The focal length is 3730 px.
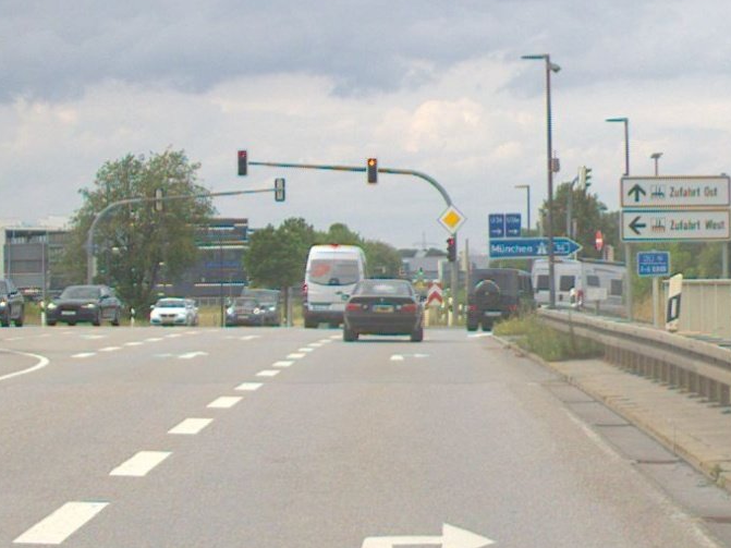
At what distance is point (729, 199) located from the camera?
190ft

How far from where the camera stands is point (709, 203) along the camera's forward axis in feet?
190

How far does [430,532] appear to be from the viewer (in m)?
21.1

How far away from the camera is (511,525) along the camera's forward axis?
21797 millimetres

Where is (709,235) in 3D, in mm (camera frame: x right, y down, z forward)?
(5350, -592, 57969)

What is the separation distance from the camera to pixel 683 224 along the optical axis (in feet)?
189

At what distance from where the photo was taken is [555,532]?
2117 cm

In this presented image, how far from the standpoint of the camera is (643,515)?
22.5 m

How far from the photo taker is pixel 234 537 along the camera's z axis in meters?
20.7

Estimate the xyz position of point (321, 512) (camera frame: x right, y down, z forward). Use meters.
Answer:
(-0.26, 1.44, 22.59)

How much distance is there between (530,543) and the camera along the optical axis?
20.3 m
